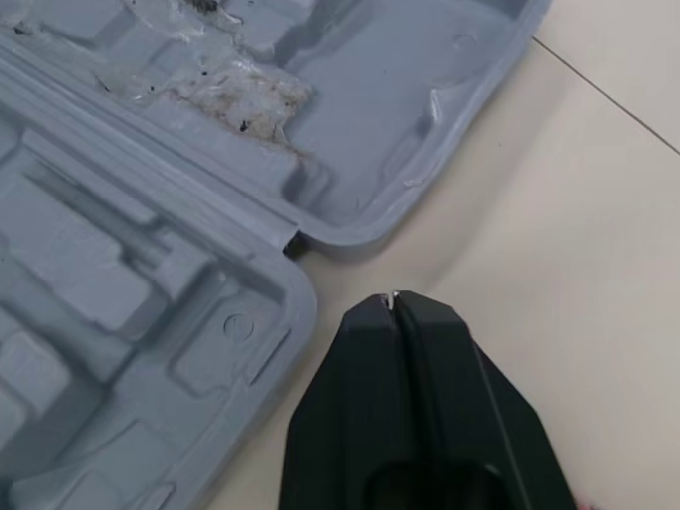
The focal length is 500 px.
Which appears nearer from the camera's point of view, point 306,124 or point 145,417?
point 145,417

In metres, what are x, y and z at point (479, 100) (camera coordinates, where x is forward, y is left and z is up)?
(0.170, -0.047, 0.052)

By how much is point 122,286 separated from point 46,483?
5.7cm

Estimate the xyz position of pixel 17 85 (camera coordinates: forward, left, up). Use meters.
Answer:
(0.164, 0.105, 0.055)

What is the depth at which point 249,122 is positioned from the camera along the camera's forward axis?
0.18m

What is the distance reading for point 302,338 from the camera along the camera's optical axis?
13.1 centimetres

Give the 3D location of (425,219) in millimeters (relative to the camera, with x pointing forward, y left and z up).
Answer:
(173, -29, 12)

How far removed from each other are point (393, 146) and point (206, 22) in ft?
0.29

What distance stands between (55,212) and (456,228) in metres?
0.13

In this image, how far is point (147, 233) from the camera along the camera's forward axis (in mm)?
152

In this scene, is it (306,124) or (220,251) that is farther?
(306,124)

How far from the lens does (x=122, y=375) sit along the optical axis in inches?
5.78

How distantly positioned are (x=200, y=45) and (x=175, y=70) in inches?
0.56

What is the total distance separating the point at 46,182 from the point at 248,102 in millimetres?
72

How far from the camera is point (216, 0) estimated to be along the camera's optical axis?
194mm

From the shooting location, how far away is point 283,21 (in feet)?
0.62

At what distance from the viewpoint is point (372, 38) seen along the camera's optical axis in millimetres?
196

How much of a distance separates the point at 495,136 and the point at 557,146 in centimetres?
2.3

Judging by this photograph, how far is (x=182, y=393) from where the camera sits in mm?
144

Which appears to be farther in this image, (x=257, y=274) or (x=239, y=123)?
(x=239, y=123)

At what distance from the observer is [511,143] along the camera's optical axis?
0.611 ft
